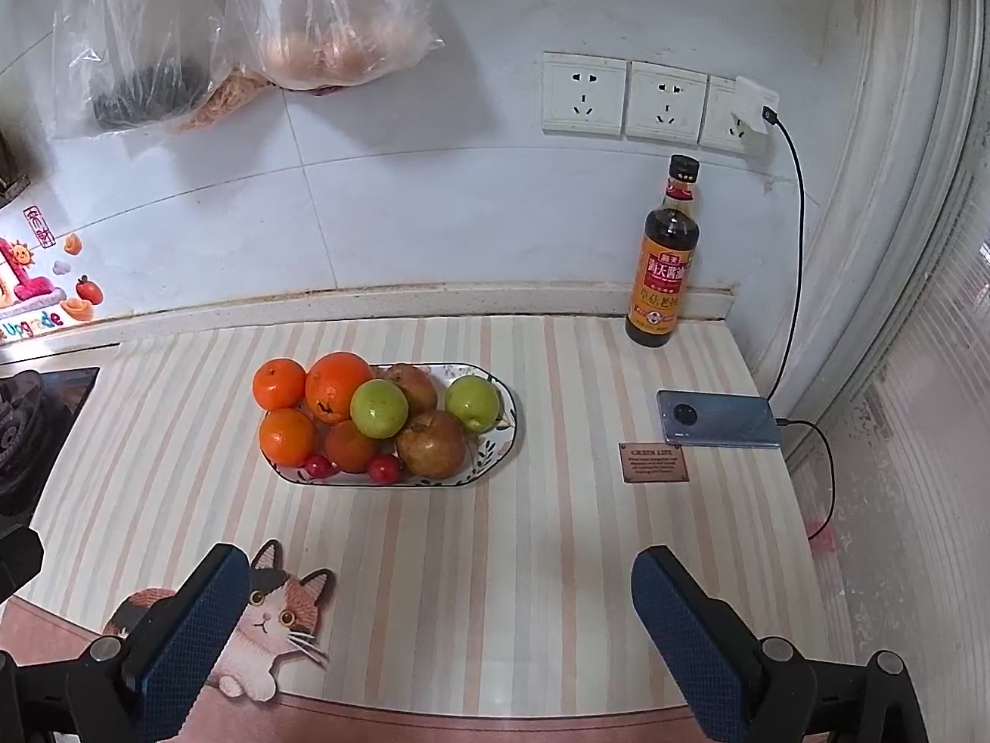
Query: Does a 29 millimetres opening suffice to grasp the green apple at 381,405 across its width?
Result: no
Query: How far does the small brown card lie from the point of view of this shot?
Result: 457 millimetres
